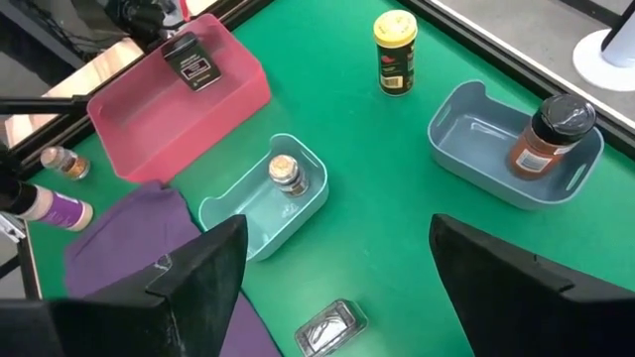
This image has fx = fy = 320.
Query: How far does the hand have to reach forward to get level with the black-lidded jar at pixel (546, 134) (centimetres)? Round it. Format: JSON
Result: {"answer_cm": 20}
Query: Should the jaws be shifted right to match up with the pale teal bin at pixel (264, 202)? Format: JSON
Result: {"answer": false}
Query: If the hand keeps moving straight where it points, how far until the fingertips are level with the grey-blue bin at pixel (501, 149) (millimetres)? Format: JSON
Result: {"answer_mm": 286}
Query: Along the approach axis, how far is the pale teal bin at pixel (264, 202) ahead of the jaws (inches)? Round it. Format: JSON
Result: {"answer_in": 12}
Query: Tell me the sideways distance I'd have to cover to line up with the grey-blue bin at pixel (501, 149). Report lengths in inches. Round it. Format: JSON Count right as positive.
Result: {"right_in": 9}
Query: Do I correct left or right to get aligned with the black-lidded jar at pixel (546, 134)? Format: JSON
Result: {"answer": "right"}
